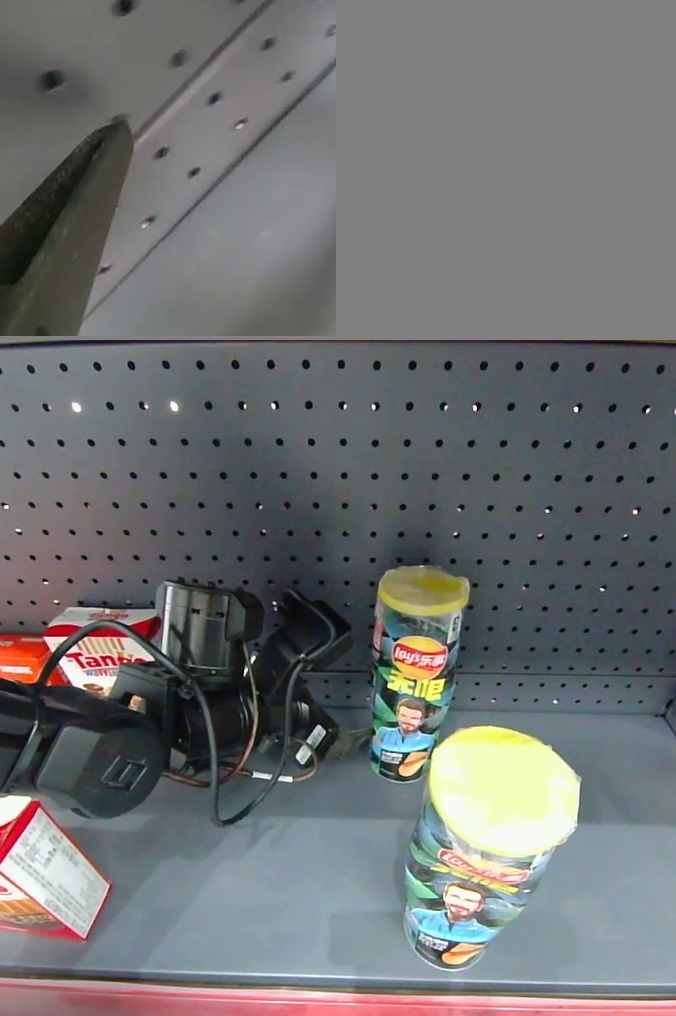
Prompt: What depth would a depth sensor at the camera report for point x=308, y=279?
(A) 33 centimeters
(B) 17 centimeters
Response: (B)

Prompt: What is the distance between the camera and point x=267, y=91?
(A) 17 centimeters
(B) 27 centimeters
Response: (A)

Prompt: Tell me the distance from the viewpoint to point x=111, y=40.
(A) 6 centimeters
(B) 9 centimeters
(C) 12 centimeters
(D) 17 centimeters
Response: (C)

